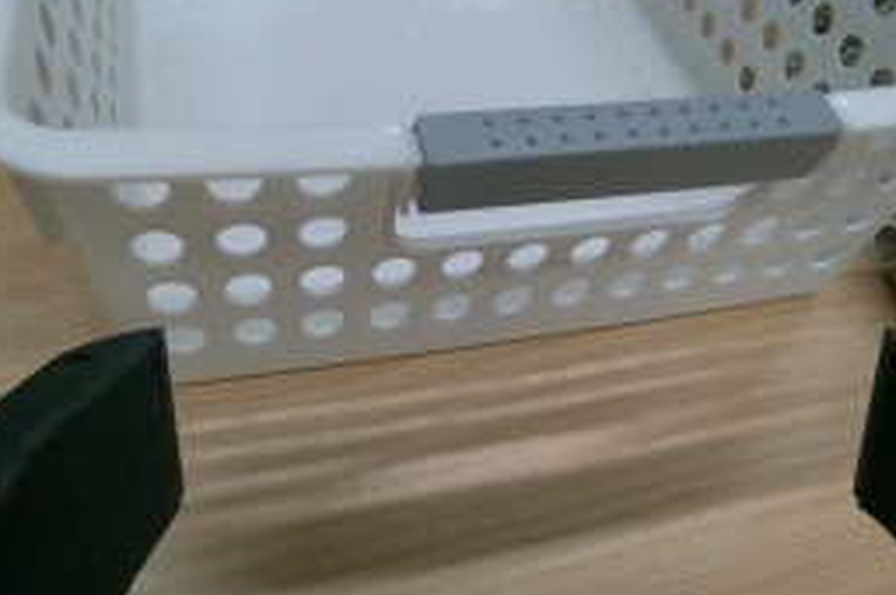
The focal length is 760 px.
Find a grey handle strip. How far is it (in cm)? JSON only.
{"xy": [568, 152], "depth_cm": 12.2}
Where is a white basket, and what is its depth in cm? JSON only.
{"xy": [222, 40], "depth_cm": 26.2}
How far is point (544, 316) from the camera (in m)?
0.193
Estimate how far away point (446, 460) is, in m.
0.180
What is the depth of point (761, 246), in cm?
18.8
